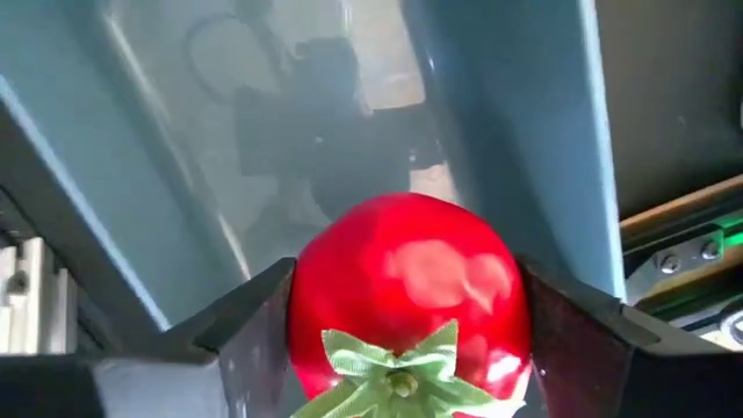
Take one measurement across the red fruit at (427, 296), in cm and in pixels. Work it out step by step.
Actual size ~ 5.4 cm
Edge pixels: (290, 295), (524, 297)
Apparent size = sqrt((524 - 290)**2 + (297 - 295)**2) = 234 px
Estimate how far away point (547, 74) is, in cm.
11.8
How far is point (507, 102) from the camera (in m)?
0.14
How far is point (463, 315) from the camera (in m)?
0.08
